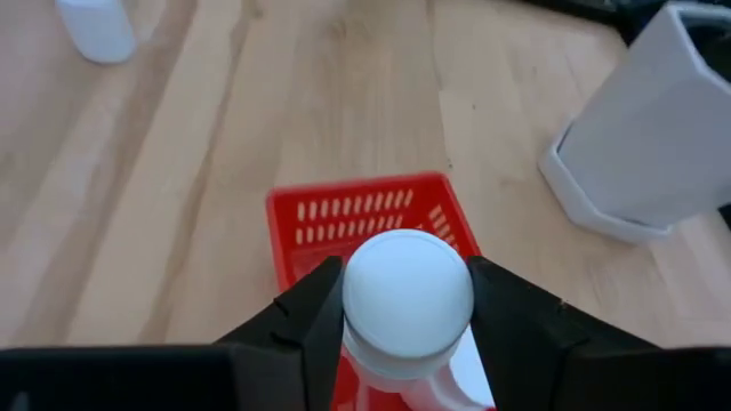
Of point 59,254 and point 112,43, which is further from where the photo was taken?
point 112,43

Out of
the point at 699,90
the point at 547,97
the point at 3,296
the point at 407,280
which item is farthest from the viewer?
the point at 547,97

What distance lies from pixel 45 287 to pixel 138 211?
6.1 cm

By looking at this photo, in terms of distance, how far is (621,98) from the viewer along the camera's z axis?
26.6 cm

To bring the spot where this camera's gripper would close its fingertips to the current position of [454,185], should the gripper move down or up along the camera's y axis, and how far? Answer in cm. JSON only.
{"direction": "up", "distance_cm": 3.8}

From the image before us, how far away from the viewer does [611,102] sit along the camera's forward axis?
0.275 metres

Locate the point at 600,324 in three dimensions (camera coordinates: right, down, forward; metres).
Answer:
(0.042, 0.021, 0.066)

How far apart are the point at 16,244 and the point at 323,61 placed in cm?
26.3

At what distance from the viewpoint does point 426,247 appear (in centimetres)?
10.2

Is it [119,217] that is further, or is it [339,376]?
[119,217]

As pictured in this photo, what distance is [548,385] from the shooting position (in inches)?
2.52

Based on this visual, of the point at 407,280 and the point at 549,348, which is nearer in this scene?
the point at 549,348

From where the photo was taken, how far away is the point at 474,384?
15.2cm

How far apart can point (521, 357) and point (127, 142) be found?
0.280m

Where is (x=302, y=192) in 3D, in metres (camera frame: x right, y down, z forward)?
(-0.036, -0.009, 0.206)

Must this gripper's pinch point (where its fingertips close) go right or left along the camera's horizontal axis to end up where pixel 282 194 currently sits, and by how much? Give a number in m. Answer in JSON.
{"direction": "left", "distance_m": 0.057}

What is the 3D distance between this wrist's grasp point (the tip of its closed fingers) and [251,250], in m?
0.156

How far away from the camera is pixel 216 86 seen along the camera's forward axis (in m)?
0.301

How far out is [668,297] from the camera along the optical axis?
0.305 m

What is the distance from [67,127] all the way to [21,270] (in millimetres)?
103

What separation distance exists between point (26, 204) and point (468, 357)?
262mm

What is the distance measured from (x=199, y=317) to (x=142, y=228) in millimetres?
69

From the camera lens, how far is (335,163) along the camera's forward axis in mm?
290

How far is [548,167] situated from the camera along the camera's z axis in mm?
331

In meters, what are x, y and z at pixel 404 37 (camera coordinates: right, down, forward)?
(0.040, -0.185, 0.400)

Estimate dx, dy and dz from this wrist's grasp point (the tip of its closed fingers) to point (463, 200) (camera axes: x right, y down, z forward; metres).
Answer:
(0.067, -0.025, 0.194)

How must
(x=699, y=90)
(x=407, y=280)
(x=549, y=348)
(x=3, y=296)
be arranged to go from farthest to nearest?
(x=699, y=90) > (x=3, y=296) > (x=407, y=280) > (x=549, y=348)
